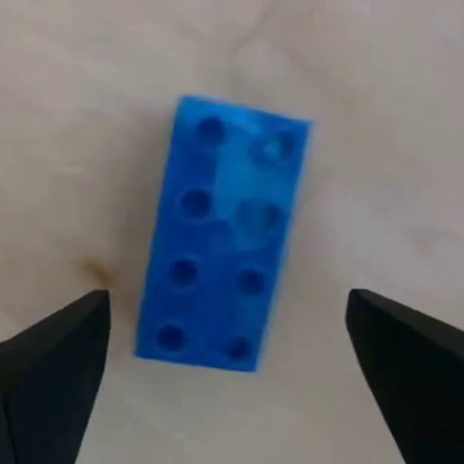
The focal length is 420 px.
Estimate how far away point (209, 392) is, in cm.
12.9
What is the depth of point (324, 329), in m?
0.130
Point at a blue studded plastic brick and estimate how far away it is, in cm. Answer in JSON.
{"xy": [236, 143], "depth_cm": 9.9}
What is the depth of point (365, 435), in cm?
13.6
